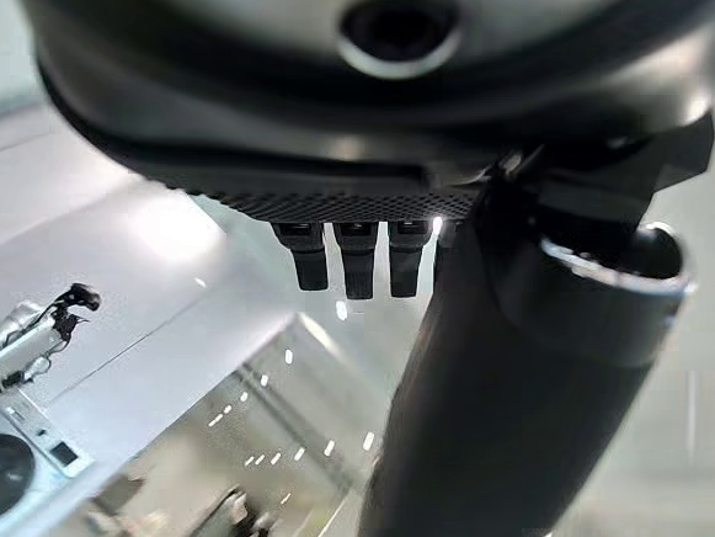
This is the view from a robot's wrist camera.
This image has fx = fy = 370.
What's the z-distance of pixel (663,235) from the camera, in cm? 6.2
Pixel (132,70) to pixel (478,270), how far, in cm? 5.8
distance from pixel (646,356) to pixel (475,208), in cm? 3.9
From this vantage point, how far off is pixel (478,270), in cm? 6.5
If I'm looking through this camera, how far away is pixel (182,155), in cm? 6.5
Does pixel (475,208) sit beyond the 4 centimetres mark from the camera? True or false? True.
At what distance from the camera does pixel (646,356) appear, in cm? 6.0
